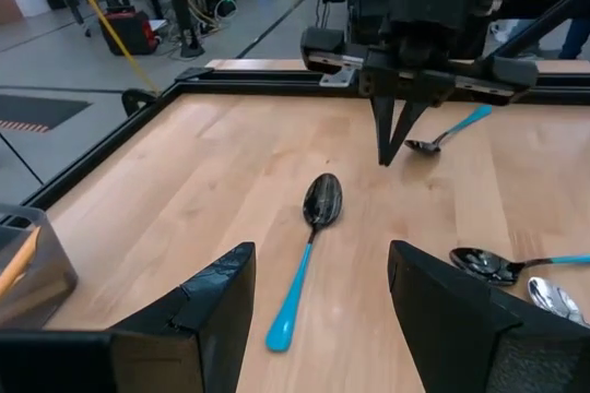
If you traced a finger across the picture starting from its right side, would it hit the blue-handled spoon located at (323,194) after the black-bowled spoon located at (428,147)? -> yes
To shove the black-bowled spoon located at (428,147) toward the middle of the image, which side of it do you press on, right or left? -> right
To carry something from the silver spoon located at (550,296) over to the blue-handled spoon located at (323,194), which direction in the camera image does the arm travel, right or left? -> left
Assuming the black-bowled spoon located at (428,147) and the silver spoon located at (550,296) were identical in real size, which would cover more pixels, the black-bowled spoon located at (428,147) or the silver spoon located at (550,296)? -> the silver spoon
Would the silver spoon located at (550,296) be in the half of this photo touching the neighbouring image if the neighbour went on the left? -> no
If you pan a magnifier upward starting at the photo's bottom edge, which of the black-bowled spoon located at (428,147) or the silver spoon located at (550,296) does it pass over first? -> the silver spoon
